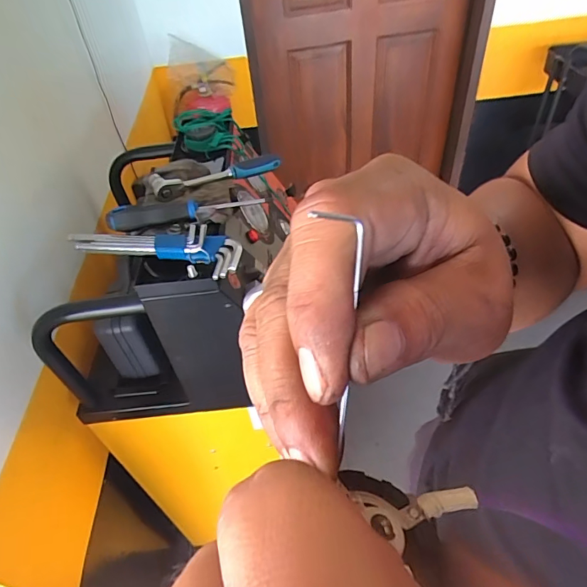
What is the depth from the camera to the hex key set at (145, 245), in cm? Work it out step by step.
Edge pixels: (69, 237), (241, 258)
Physical span across the view ≈ 20.5 cm
Apparent span = √((241 − 69)² + (258 − 237)²) = 173 px
Focal length ≈ 430 px
Depth = focal length × physical span ÷ apparent span = 430 × 20.5 ÷ 173 = 51.0 cm
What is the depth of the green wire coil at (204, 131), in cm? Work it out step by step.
Edge pixels: (173, 123), (235, 123)
Physical span across the view ≈ 10.5 cm
Apparent span = 235 − 173 = 62 px
Depth = focal length × physical span ÷ apparent span = 430 × 10.5 ÷ 62 = 72.8 cm
